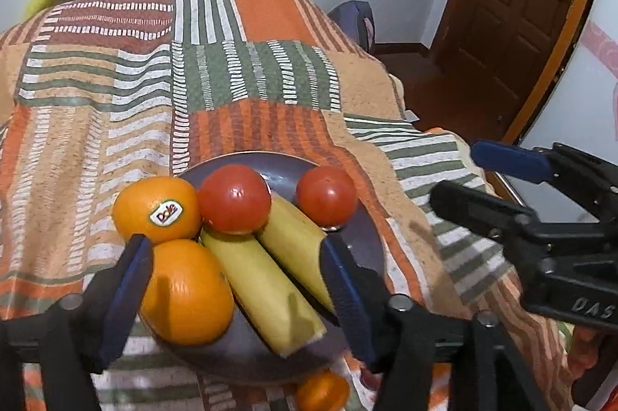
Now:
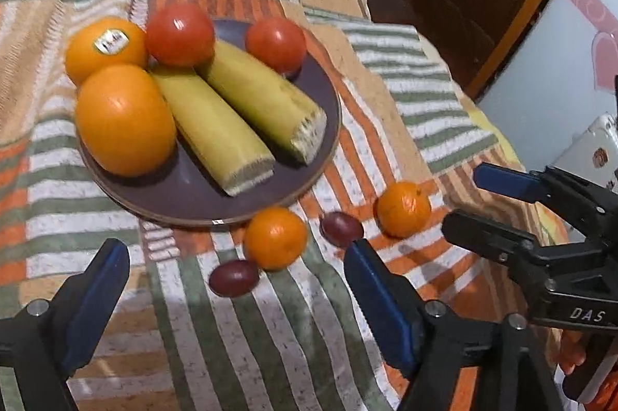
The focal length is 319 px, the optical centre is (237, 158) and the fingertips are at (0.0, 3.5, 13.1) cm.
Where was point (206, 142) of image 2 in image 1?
[261, 313]
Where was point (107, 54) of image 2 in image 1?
[162, 226]
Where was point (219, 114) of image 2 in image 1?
[273, 285]
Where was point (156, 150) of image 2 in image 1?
[218, 327]
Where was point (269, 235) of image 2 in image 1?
[317, 398]
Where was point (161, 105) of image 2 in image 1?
[220, 287]
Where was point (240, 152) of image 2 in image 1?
[293, 326]
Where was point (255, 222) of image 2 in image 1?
[305, 387]
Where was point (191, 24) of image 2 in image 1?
[247, 192]
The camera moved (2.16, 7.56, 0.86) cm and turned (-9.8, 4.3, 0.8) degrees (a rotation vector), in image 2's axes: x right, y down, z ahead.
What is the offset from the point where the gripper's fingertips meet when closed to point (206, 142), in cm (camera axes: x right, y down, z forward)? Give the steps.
In image 1: (261, 313)
Lens distortion: too large to triangulate
Depth by eye: about 18.5 cm
Right of the camera = (x - centre x) * depth / focal length = (206 - 237) * 18.5 / 319 = -1.8 cm
Down from the camera = (y - centre y) * depth / focal length = (142 - 158) * 18.5 / 319 = -0.9 cm
Offset = (right, down, depth) - fingertips = (-1.8, -0.9, 18.5) - (0.0, 3.5, 13.1) = (-1.8, -4.4, 5.4) cm
Between the fingers? no
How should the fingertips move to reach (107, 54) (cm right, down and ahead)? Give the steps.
In image 1: (162, 226)
Lens distortion: too large to triangulate
Depth by eye: about 18.0 cm
Right of the camera: about -8.1 cm
Down from the camera: about -6.5 cm
Offset = (right, down, depth) - fingertips = (-8.1, -6.5, 18.0) - (0.0, 3.5, 13.1) = (-8.1, -10.0, 4.9) cm
Between the fingers? no
